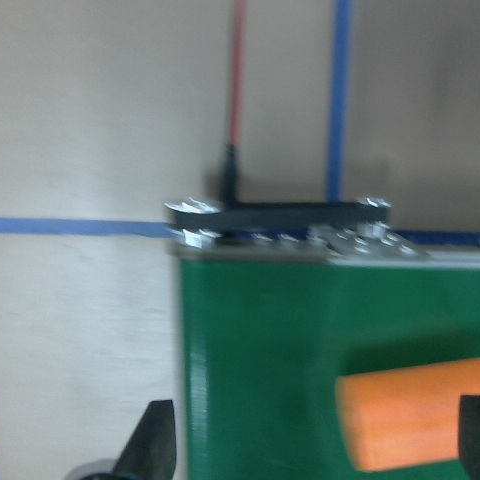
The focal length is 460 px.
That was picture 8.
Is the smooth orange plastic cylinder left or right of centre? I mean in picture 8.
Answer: Right.
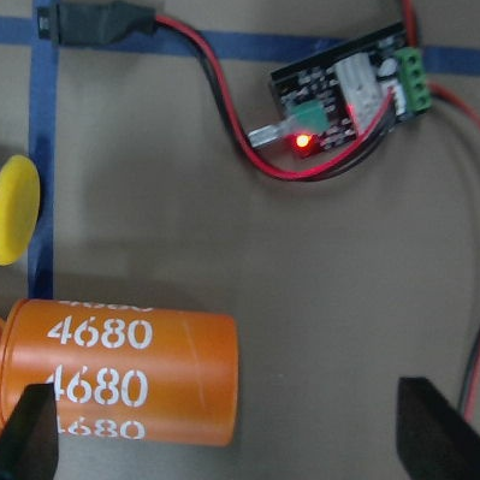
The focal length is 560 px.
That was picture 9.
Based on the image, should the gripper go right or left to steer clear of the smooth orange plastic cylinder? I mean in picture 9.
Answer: Right.
